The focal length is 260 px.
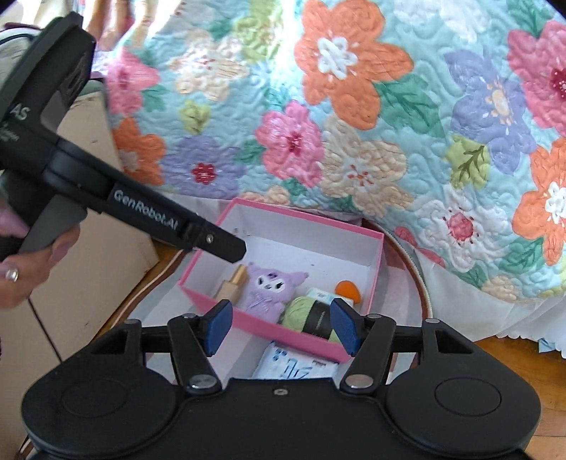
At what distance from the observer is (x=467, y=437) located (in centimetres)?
3.0

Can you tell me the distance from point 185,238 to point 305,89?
326 millimetres

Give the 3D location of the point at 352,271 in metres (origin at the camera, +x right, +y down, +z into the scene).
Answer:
(0.137, 0.082, 0.511)

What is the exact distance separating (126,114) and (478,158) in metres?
0.567

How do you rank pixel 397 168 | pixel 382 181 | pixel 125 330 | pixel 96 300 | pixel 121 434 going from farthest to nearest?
1. pixel 96 300
2. pixel 382 181
3. pixel 397 168
4. pixel 125 330
5. pixel 121 434

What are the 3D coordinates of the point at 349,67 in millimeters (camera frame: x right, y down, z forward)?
(81, -199, 273)

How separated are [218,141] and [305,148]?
0.164 metres

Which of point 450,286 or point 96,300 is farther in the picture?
point 96,300

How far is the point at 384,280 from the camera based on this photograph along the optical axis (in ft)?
1.595

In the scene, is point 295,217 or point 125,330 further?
point 295,217

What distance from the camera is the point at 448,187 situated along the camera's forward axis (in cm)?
28.7

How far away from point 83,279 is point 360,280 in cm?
52.5

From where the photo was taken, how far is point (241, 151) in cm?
48.6

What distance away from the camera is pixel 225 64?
409 millimetres

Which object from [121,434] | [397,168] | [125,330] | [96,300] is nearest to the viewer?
[121,434]

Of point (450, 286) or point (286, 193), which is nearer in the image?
point (450, 286)

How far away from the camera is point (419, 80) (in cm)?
23.5

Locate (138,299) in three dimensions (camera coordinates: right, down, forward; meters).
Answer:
(-0.305, 0.143, 0.487)

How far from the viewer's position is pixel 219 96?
42.5 cm

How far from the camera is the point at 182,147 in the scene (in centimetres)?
45.8

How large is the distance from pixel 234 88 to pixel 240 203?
8.77 inches

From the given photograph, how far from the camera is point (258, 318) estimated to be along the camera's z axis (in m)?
0.353

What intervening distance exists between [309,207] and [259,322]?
241 mm
